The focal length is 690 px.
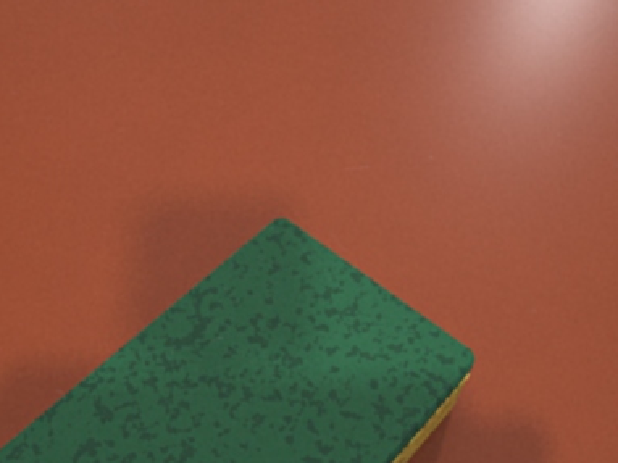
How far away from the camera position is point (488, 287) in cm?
23.3

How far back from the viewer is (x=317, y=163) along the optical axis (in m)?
0.27

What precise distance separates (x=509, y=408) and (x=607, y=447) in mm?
28

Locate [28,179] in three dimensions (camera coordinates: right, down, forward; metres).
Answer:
(-0.107, -0.020, 0.256)

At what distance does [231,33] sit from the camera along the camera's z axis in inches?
12.38

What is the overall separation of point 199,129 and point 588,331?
159 mm

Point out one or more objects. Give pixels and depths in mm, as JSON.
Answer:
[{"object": "sponge", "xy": [228, 441], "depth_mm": 167}]

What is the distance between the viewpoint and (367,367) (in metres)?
0.18

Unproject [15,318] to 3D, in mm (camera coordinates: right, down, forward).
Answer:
(-96, 29, 219)

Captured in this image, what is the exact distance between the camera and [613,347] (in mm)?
221

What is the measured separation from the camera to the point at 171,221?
246 mm

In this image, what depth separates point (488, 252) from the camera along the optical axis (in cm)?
24.2

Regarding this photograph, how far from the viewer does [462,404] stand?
207mm
